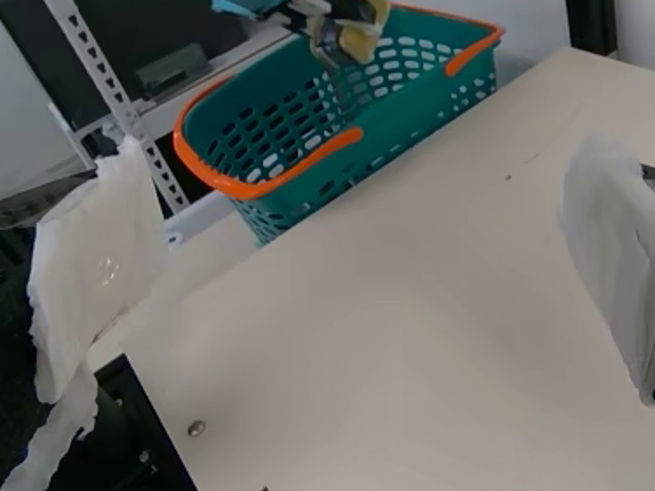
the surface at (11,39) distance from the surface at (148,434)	866 millimetres
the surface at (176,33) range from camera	1253 millimetres
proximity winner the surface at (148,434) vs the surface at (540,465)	the surface at (540,465)
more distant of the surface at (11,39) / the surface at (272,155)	the surface at (11,39)
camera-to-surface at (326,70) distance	935 millimetres
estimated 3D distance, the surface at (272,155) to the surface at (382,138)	247 millimetres
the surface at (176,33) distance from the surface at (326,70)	443 millimetres
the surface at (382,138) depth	724 millimetres
